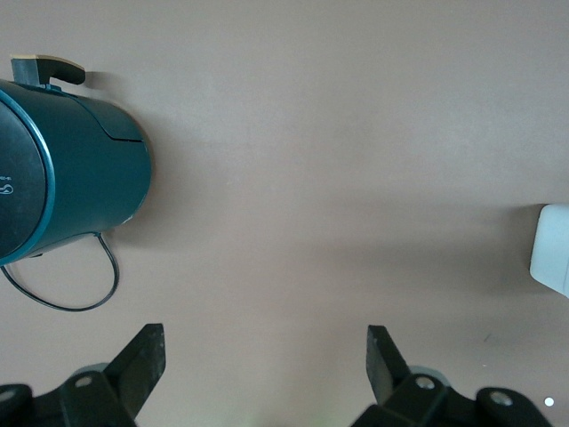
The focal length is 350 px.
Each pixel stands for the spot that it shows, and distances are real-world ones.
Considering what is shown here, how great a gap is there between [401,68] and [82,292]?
2.338 feet

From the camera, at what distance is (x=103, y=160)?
466 mm

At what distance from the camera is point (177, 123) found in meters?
0.602

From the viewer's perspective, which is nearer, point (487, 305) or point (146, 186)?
point (146, 186)

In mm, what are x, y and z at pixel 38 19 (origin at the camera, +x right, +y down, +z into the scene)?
(-419, -334, 578)

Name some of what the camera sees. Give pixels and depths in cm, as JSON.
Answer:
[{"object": "round container", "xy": [66, 169], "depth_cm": 39.0}]

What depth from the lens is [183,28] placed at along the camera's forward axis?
574 mm

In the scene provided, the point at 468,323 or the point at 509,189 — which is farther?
the point at 468,323

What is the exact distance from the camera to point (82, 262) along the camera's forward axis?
25.60 inches

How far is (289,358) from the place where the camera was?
67.3 cm

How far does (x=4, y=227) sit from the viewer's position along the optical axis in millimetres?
375

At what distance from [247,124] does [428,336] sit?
52.0 cm

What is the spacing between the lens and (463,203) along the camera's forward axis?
0.611 metres

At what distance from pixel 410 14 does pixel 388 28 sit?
0.136 ft

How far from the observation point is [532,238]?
61.8 centimetres

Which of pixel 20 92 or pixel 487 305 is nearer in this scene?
pixel 20 92

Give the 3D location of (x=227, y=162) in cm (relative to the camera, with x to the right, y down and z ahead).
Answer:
(-10.6, -9.7, 61.1)

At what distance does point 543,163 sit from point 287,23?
501 mm
